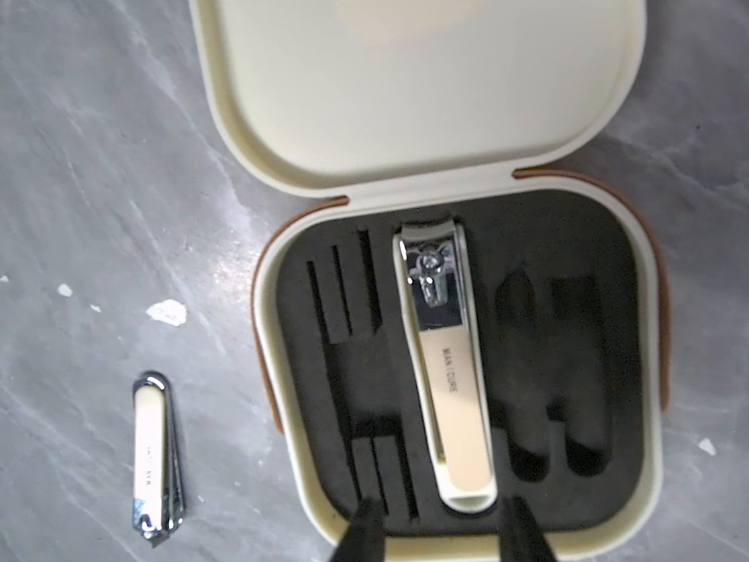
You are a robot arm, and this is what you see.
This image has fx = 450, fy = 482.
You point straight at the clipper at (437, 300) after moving 0.4cm to the right and 2.6cm up.
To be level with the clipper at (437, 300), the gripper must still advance 4.4cm.
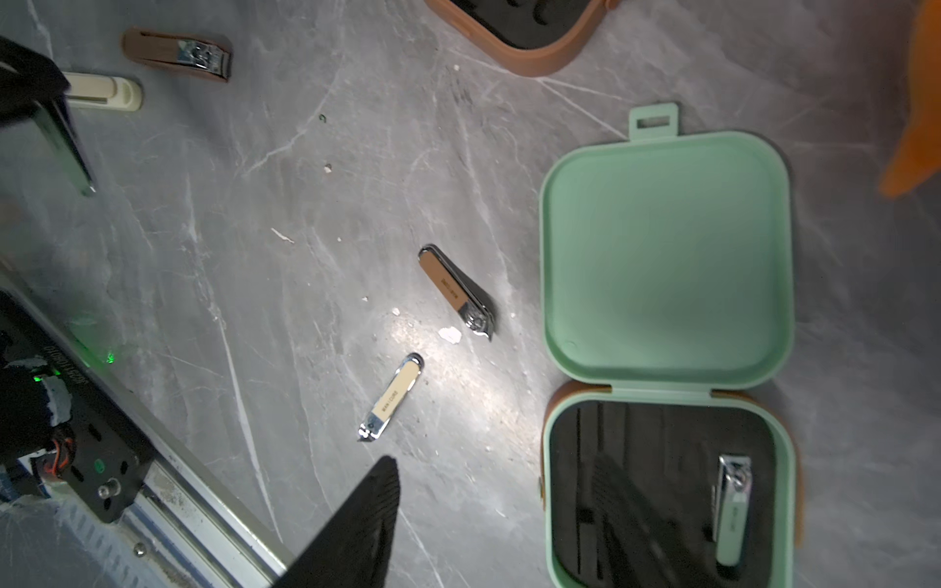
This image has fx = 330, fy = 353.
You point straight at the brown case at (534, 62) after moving 2.5cm to the right and 10.8cm up.
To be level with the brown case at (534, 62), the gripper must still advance 12.2cm.
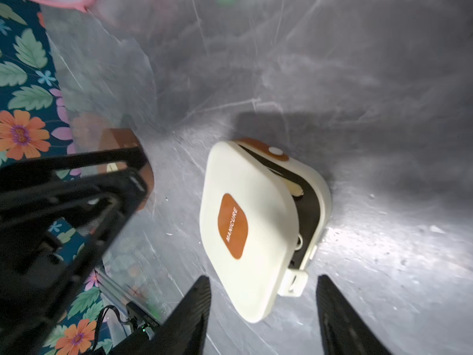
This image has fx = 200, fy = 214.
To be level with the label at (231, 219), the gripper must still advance 5.0cm.
